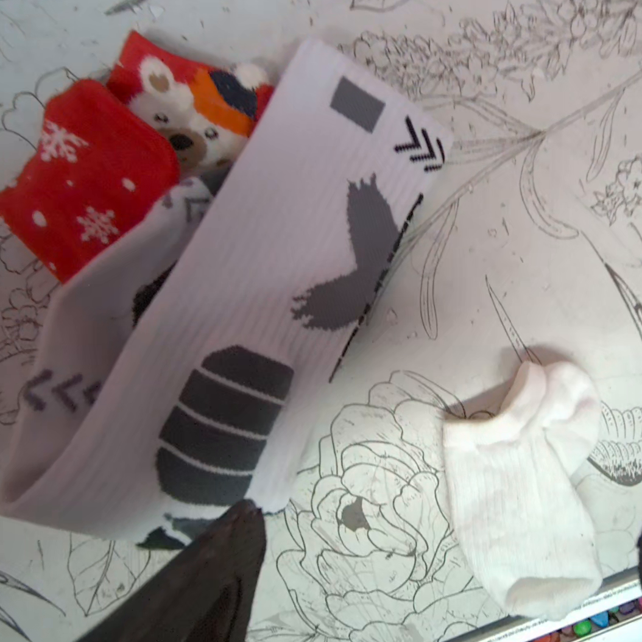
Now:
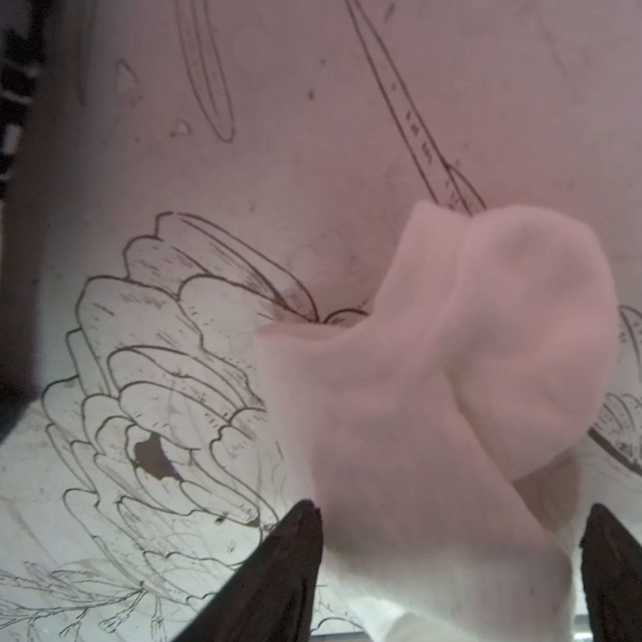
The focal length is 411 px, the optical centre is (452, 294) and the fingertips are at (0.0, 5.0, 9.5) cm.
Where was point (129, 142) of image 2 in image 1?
[386, 340]
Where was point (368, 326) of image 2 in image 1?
[504, 416]
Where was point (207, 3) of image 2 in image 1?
[433, 290]
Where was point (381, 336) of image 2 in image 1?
[511, 420]
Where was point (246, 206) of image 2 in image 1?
[437, 366]
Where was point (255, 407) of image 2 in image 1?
[426, 470]
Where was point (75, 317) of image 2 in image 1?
[329, 428]
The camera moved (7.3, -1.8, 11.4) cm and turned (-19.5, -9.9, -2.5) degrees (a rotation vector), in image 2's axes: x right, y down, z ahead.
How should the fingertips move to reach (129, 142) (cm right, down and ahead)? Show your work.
Same point in image 1: (386, 340)
Lens distortion: small
Without the rotation = (386, 340) rotated by (19.5, 9.9, 2.5) degrees = (459, 197)
Shift in x = 459 - 129 = 330 px
Pixels from centre = 459 - 452 = 7 px
Depth = (focal length * move right - pixels from centre * move ahead) / shift = (411 * 7.3 - 7 * 11.4) / 330 = (3000.3 - 79.8) / 330 = 2920.5 / 330 = 8.8 cm
Right of the camera ≈ -7.0 cm
Down from the camera ≈ -3.1 cm
From the fingertips = (right, down, depth) - fingertips = (-7.0, -3.1, 8.8) - (0.0, 5.0, 9.5) = (-7.0, -8.1, -0.7) cm
Between the fingers? no
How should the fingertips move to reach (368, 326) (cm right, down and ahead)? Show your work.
Same point in image 1: (504, 416)
Lens distortion: small
Without the rotation = (504, 416) rotated by (19.5, 9.9, 2.5) degrees = (573, 278)
Shift in x = 573 - 368 = 205 px
Pixels from centre = 573 - 452 = 121 px
Depth = (focal length * move right - pixels from centre * move ahead) / shift = (411 * 7.3 - 121 * 11.4) / 205 = (3000.3 - 1379.4) / 205 = 1620.9 / 205 = 7.9 cm
Right of the camera = (x - centre x) * depth / focal length = (368 - 452) * 7.9 / 411 = -1.6 cm
Down from the camera = (y - centre y) * depth / focal length = (326 - 294) * 7.9 / 411 = 0.6 cm
From the fingertips = (right, down, depth) - fingertips = (-1.6, 0.6, 7.9) - (0.0, 5.0, 9.5) = (-1.6, -4.4, -1.6) cm
Between the fingers? no
